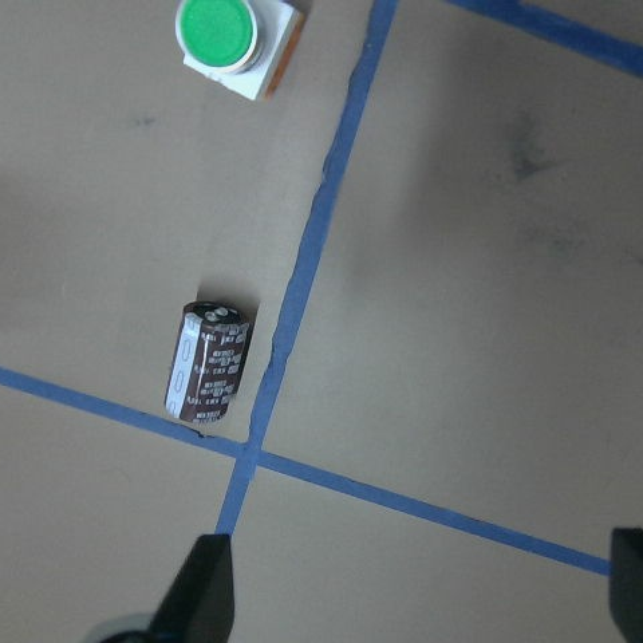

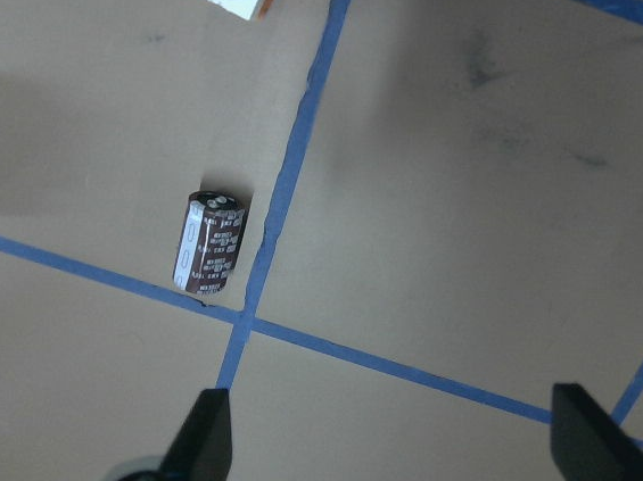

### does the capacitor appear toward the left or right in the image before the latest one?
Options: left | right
left

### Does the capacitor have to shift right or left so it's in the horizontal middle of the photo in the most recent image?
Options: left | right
right

